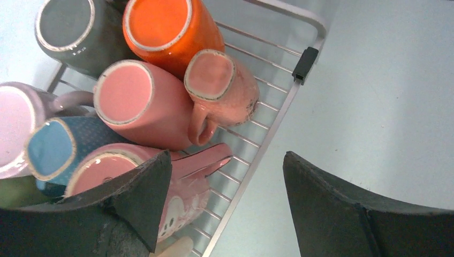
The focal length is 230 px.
<question>Is the claw currently positioned left of the blue mug seen at <68, 136>?</question>
<answer>nope</answer>
<question>If we moved the lilac mug seen at <30, 105> instead of the camera, which way sideways would it need to go to be horizontally centred in the photo?</question>
<answer>right</answer>
